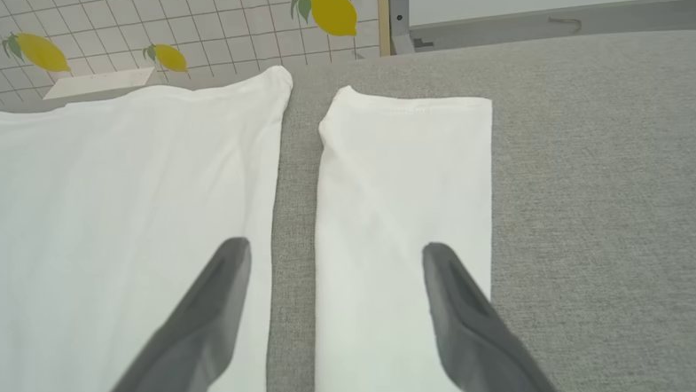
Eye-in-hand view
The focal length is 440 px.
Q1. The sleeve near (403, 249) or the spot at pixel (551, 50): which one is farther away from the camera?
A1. spot at pixel (551, 50)

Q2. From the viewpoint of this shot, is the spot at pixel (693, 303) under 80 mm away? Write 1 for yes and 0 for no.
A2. 0

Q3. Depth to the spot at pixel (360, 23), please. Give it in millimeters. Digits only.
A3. 833

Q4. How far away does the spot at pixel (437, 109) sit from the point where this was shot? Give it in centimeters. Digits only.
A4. 28.9

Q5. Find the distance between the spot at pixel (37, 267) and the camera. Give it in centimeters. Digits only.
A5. 22.2

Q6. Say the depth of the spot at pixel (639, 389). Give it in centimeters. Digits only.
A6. 15.9

